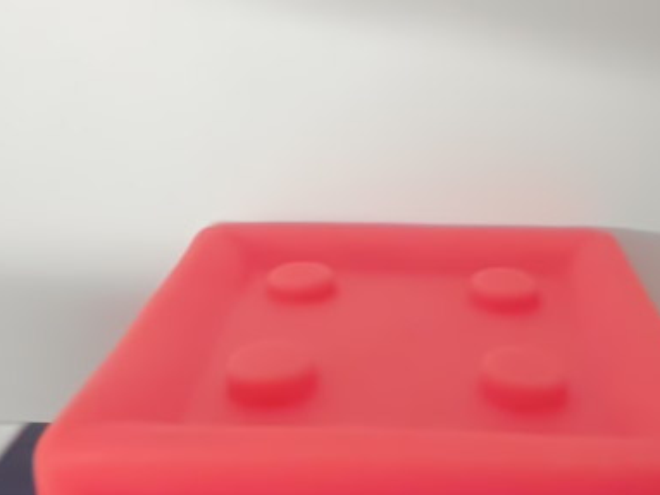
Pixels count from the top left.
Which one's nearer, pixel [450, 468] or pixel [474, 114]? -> Pixel [450, 468].
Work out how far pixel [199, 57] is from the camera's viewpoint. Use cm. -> 10.9 cm.
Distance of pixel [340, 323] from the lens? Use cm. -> 9.8 cm.
